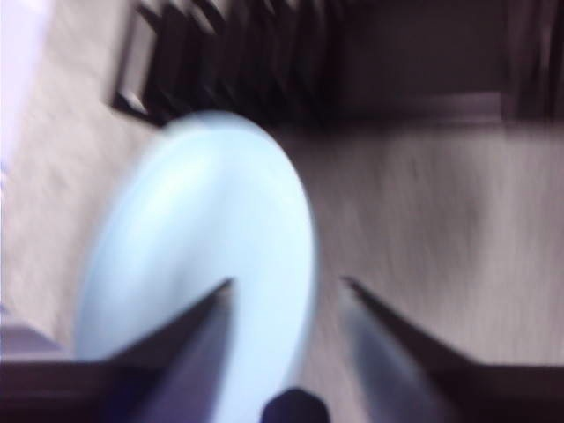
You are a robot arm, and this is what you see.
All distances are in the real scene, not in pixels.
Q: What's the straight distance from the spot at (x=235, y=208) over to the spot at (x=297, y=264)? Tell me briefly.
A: Best guess: 2.5 in.
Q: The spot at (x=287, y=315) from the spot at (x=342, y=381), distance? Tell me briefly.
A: Approximately 5.0 in.
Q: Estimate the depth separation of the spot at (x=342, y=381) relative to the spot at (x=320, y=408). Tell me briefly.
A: About 7.2 in further away.
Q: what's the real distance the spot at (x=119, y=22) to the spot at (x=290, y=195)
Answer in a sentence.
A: That's roughly 21.0 in.
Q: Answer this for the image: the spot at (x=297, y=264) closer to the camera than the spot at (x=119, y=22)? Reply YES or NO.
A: YES.
